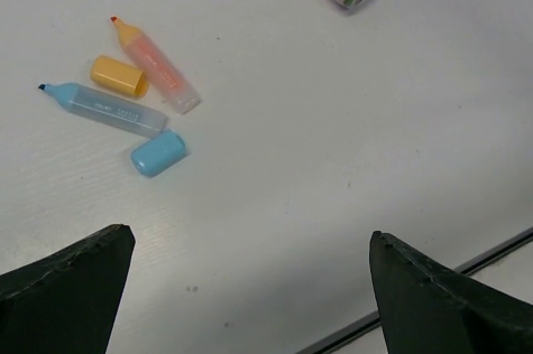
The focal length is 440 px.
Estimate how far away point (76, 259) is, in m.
0.11
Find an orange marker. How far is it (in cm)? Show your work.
Pixel: (156, 66)
Edges: (112, 17), (192, 108)
Size in the image = √((192 − 112)² + (108 − 17)²) = 121 px
Real size ≈ 10.4 cm
Distance from the camera = focal length × real size ÷ size in the image = 440 × 10.4 ÷ 121 = 37.8 cm
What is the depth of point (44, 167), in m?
0.35
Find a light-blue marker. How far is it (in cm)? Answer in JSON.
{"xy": [107, 109], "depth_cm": 35.6}
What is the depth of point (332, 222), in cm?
38.9
